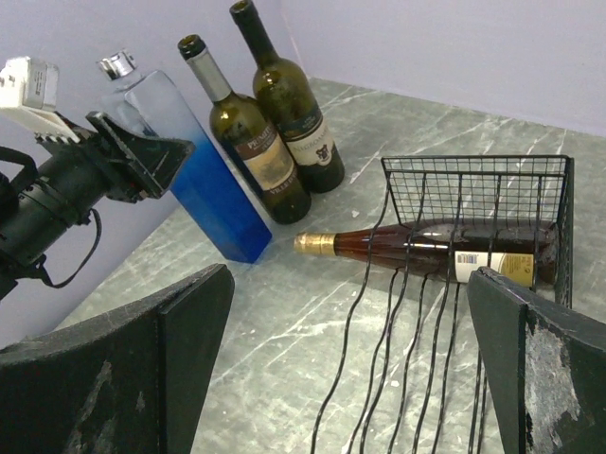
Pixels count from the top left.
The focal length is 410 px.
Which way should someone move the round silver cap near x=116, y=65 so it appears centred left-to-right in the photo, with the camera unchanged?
Right.
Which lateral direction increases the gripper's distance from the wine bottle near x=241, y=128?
Right.
